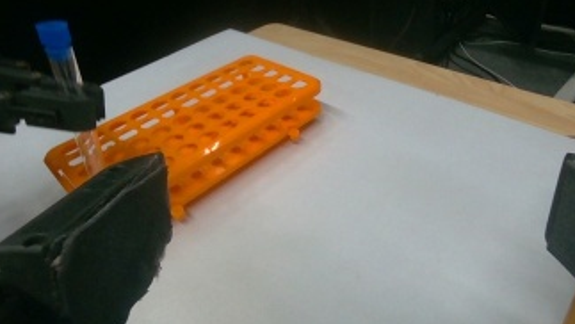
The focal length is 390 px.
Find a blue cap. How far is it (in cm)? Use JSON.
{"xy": [52, 29], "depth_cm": 22.5}
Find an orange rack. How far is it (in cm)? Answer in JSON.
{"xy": [218, 121], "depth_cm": 35.7}
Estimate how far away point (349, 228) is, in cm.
30.6
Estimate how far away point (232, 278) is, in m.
0.280
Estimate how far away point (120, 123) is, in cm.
37.4
